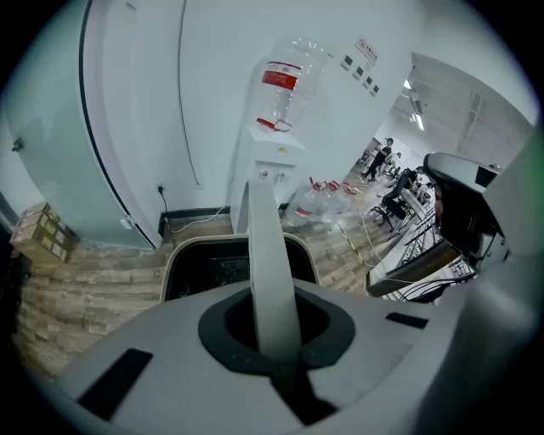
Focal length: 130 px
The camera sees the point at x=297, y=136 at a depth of 31.6 in.
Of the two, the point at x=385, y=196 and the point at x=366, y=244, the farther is the point at x=385, y=196.
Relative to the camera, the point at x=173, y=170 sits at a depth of 26.5 in.
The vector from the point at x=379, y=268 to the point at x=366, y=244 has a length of 16.4 in.
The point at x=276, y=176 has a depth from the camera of 27.4 in.
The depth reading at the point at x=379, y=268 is 48.2 in.
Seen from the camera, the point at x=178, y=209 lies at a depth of 35.7 in.
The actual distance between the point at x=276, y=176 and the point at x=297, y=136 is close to 15.1 in.
